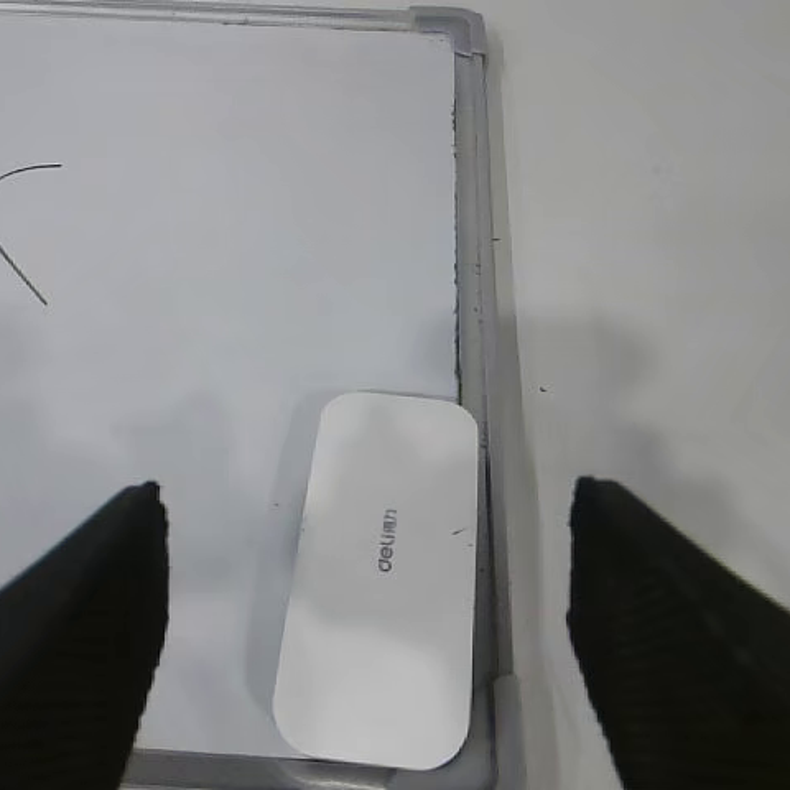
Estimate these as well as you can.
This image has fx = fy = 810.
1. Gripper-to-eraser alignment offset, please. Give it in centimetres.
right by 0.7 centimeters, then down by 11.1 centimeters
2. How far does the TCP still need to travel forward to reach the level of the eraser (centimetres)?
12.7 centimeters
